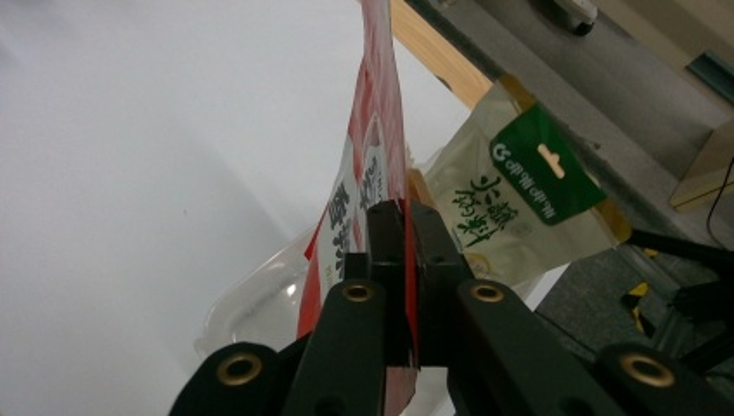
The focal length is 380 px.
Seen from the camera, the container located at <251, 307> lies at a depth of 30.6 centimeters.
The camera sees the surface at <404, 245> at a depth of 8.7 centimeters.
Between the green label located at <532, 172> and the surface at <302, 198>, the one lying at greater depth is the surface at <302, 198>.
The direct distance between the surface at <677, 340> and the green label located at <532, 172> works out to 125.1 centimeters.
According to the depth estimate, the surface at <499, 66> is 143.5 centimeters from the camera.
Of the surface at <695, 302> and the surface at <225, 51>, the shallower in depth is the surface at <225, 51>.
